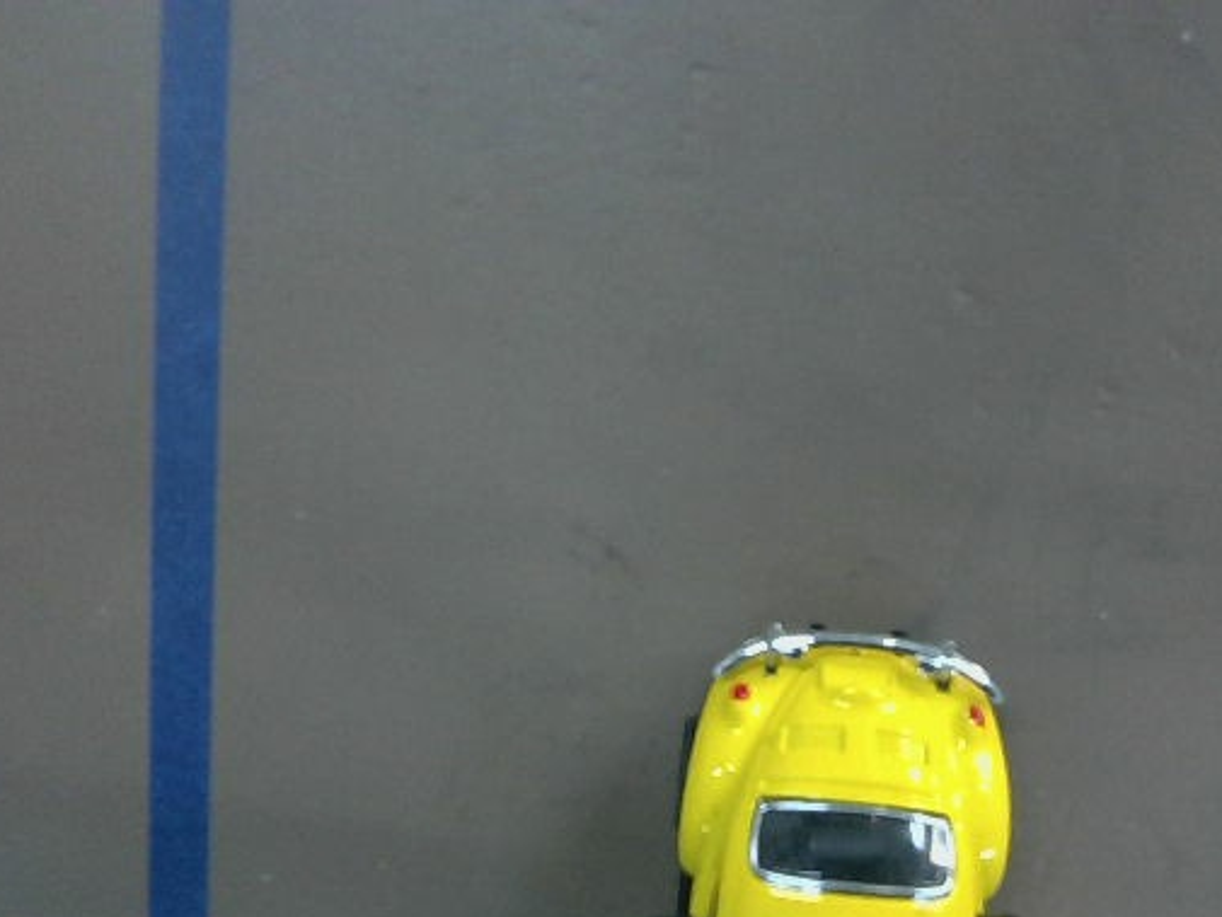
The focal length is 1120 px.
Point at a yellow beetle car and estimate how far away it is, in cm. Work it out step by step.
Pixel: (845, 792)
Edge pixels: (690, 894), (990, 894)
Size in the image = 990 - 690 = 300 px
True size ~ 4.0 cm
Depth = focal length * true size / size in the image = 1120 * 4.0 / 300 = 14.9 cm
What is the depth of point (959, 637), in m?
0.171
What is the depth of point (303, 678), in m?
0.178
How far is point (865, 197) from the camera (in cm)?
16.1
